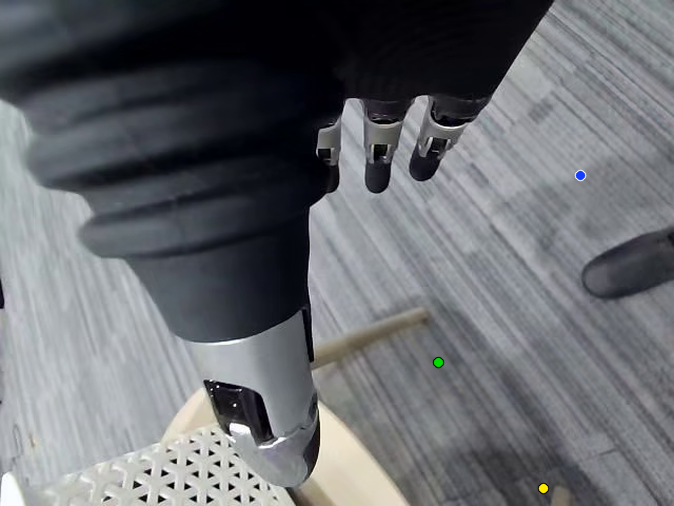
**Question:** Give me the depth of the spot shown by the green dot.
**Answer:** Roughly 0.601 m.

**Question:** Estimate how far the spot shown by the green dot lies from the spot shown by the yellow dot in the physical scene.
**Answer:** Roughly 0.238 m.

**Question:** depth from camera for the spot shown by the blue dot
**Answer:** Roughly 0.478 m.

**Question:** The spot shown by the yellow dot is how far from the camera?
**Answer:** Roughly 0.495 m.

